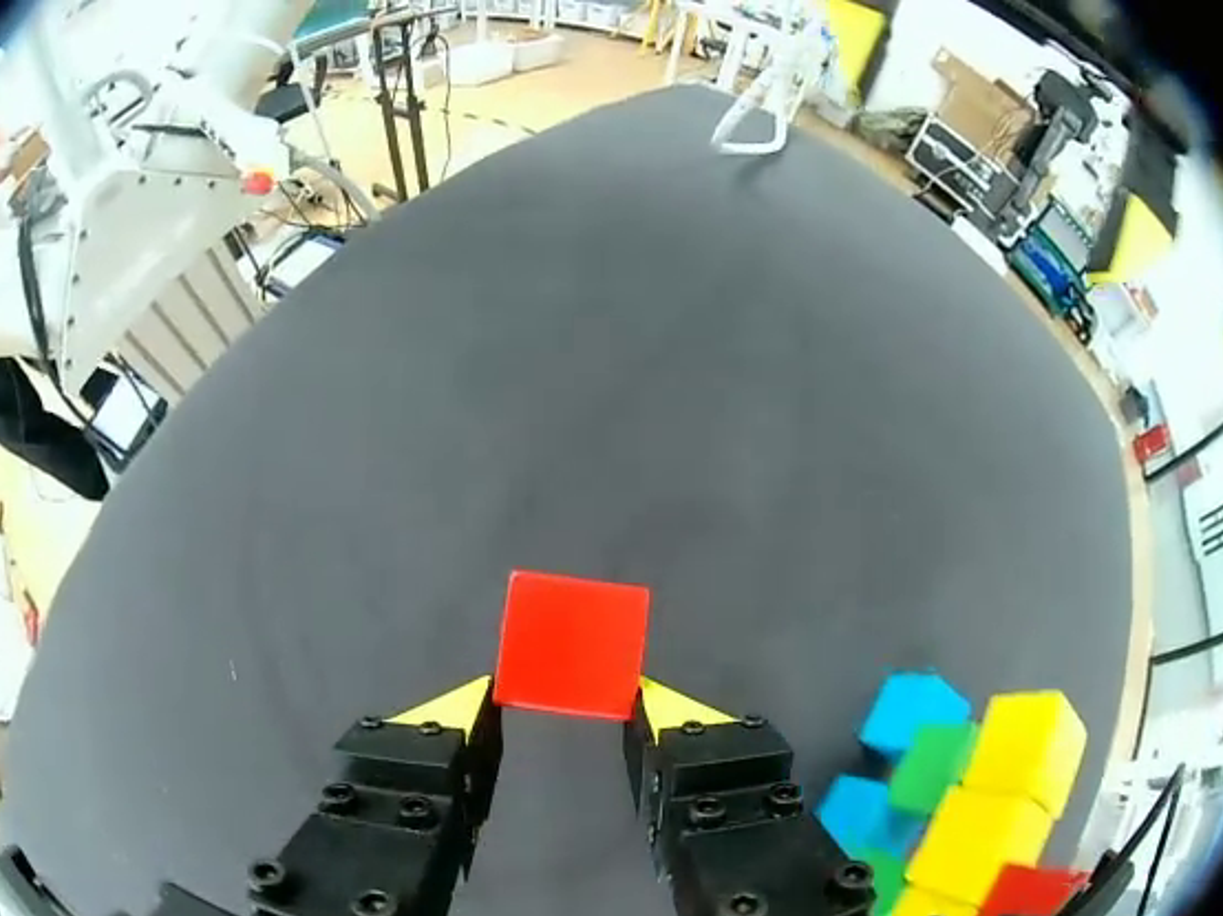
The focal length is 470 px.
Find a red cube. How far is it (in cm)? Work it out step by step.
Location: (572, 630)
Edges: (503, 636), (640, 656)
Size in pixels = sqrt((640 - 503)**2 + (656 - 636)**2) = 138 px
Actual size ~ 2.8 cm
Depth = focal length * actual size / size in pixels = 470 * 2.8 / 138 = 9.5 cm
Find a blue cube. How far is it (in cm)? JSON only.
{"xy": [910, 700], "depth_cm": 13.1}
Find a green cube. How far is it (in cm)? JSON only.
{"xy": [930, 767], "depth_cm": 10.0}
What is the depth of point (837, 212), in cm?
25.6
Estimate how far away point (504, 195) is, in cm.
22.1
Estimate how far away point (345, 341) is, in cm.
17.8
